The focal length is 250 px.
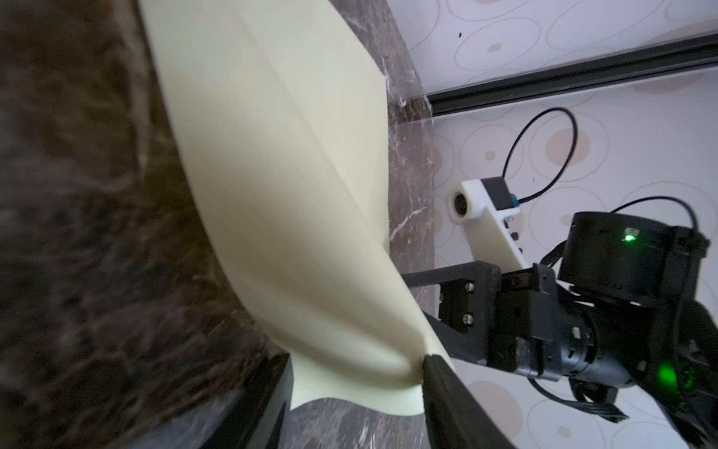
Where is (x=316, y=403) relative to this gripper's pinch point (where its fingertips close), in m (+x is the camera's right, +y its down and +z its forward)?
(-0.019, 0.031, 0.026)

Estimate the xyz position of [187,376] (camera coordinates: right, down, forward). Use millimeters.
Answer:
(-45, 38, 68)

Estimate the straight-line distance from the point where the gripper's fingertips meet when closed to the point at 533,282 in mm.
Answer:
136

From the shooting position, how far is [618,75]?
1.173 ft

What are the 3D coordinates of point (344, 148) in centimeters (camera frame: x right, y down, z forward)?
(-0.7, -4.2, 14.7)

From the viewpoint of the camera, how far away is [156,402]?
0.200 ft

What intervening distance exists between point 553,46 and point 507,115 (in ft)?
0.37

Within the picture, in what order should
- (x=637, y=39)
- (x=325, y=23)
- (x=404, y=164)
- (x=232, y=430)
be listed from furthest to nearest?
(x=637, y=39), (x=404, y=164), (x=325, y=23), (x=232, y=430)

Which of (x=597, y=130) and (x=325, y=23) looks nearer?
(x=325, y=23)

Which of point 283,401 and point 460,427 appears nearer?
point 460,427

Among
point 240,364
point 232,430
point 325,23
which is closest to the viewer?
point 232,430

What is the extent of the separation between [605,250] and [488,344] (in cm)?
11.5

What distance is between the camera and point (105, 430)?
0.173 ft

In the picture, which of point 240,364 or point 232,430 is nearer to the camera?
point 232,430

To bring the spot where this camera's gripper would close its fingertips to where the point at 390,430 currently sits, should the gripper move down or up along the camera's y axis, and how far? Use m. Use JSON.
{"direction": "down", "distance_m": 0.119}

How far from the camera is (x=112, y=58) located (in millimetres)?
54

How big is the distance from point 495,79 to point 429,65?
130 millimetres

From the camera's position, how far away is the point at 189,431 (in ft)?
0.22

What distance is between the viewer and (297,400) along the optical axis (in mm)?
106

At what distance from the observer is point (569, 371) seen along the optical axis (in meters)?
0.18

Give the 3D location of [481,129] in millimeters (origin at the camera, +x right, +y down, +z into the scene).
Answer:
(233, -164, 463)

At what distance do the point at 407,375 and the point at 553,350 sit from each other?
0.11 metres

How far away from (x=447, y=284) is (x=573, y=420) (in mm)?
449

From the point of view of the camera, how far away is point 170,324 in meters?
0.06

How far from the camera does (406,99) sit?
0.895 feet

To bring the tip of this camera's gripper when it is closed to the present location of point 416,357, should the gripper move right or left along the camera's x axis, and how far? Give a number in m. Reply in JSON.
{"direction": "right", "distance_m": 0.024}
